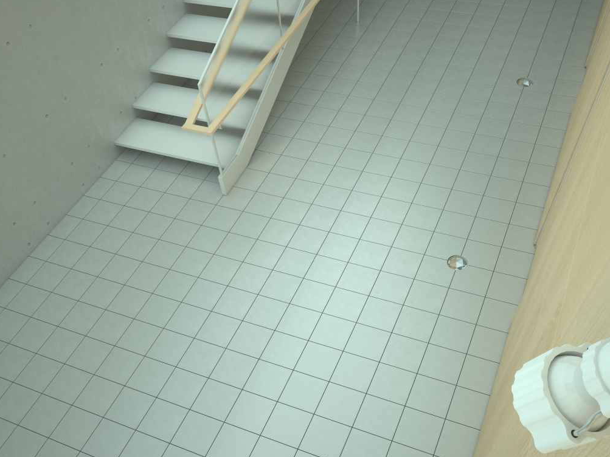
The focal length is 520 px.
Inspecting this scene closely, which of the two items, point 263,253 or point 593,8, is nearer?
point 263,253

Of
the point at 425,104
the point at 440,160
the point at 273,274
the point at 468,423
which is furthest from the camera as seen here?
the point at 425,104

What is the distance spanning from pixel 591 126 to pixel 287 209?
9.34 ft

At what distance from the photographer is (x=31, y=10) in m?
5.33

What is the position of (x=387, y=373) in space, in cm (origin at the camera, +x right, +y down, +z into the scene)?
(68, 115, 409)

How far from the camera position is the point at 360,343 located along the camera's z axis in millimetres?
4337

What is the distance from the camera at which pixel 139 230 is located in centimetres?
561

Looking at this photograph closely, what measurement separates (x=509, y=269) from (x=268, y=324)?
2.25 meters

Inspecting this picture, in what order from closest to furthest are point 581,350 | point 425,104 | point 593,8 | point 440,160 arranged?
point 581,350, point 440,160, point 425,104, point 593,8

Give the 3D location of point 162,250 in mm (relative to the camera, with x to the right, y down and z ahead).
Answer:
(-1432, 225, 5363)

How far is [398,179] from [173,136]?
2.61m

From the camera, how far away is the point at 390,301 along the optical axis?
4649 mm

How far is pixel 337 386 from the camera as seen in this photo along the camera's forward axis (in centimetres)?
403

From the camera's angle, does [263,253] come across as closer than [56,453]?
No

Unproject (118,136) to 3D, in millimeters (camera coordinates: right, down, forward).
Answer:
(-2154, -1004, 6534)

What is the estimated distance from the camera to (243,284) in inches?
194

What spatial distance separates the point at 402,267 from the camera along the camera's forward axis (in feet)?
16.2

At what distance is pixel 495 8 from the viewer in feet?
27.2

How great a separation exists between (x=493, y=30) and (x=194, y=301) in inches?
221

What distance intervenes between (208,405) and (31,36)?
12.2 feet

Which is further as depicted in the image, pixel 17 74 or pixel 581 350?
pixel 17 74

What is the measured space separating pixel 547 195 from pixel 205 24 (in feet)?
14.7

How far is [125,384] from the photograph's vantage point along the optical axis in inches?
166
